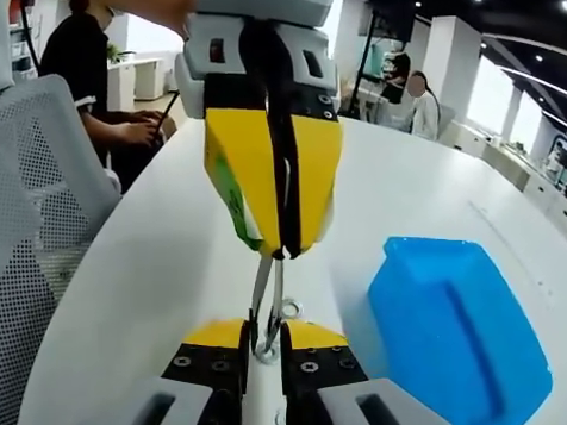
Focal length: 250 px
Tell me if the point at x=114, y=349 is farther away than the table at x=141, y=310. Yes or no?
No
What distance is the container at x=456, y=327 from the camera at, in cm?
Approximately 16.9 centimetres
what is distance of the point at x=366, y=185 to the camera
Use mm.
Approximately 369 millimetres
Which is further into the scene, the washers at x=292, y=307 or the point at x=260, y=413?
The washers at x=292, y=307
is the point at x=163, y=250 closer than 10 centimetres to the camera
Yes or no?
No
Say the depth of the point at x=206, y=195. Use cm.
Approximately 27.1 centimetres
